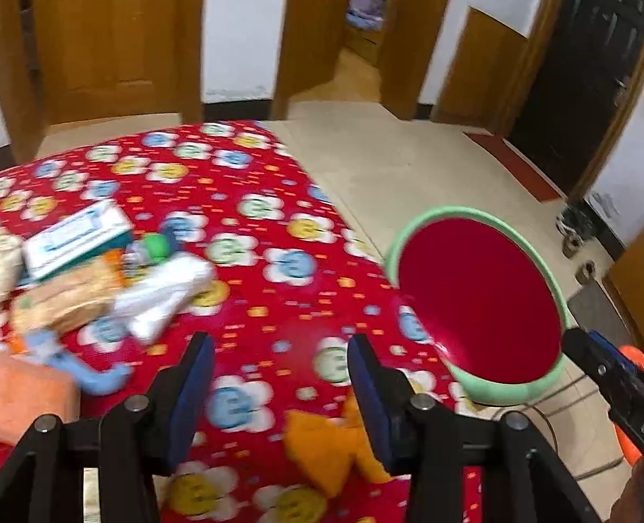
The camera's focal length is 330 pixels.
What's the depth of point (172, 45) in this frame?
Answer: 118.3 cm
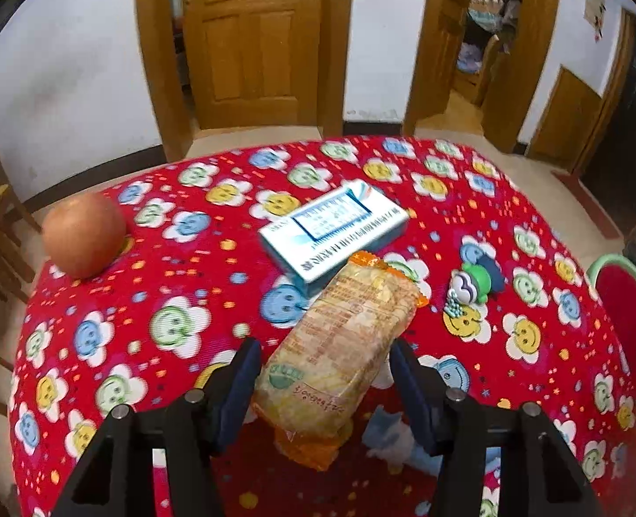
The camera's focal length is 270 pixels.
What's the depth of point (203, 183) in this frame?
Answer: 23.3 cm
